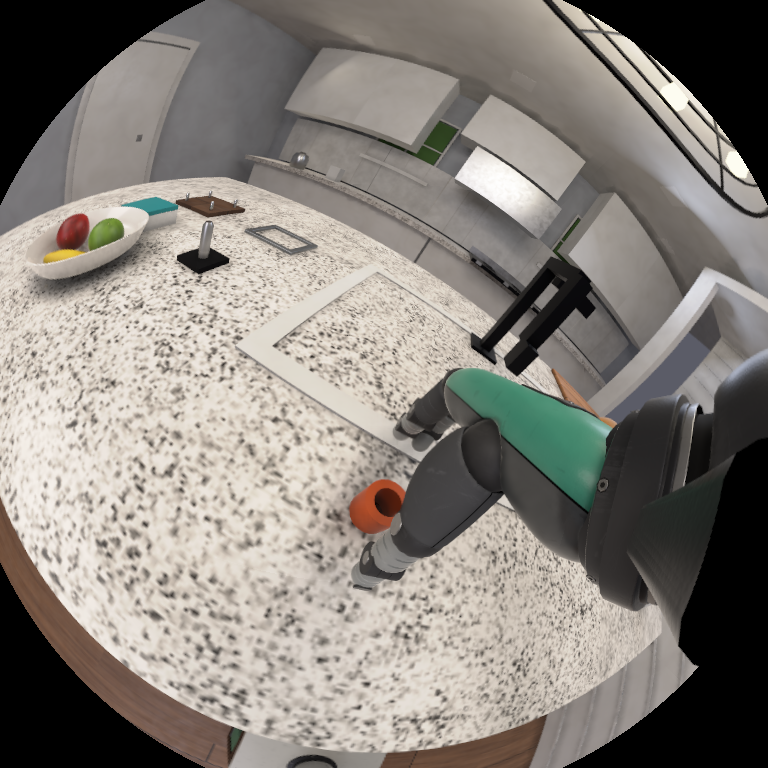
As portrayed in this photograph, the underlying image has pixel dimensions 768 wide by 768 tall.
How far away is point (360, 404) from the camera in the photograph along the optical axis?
0.963 feet

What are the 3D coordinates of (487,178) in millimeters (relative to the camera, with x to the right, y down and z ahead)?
(1063, -2110, 1868)

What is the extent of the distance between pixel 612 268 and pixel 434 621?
146.16 inches

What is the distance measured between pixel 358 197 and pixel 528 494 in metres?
3.129

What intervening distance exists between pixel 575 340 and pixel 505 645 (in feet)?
14.019

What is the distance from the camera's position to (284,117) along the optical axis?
2.247 m

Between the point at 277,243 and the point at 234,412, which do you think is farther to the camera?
the point at 277,243

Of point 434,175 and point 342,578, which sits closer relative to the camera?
point 342,578

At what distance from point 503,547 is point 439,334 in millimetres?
433

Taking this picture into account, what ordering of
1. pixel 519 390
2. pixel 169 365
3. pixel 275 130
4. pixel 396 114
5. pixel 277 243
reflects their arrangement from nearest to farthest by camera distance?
pixel 519 390
pixel 169 365
pixel 277 243
pixel 396 114
pixel 275 130

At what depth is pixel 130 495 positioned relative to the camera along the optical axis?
0.368 ft

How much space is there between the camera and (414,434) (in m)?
0.229

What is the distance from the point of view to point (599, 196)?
1775 millimetres

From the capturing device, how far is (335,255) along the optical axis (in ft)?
1.908

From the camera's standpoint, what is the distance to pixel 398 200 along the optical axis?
2.825 meters

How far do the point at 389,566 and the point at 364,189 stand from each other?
390.6cm

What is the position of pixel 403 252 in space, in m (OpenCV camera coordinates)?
(0.227, -1.531, 2.697)

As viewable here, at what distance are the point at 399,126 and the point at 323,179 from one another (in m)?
1.111

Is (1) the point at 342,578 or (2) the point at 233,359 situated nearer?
(1) the point at 342,578

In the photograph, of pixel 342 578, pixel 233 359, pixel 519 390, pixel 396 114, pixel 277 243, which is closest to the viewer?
pixel 519 390

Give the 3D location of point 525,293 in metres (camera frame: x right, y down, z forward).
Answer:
(0.326, -0.209, 0.501)

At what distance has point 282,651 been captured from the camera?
0.098m

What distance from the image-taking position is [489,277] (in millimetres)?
2498
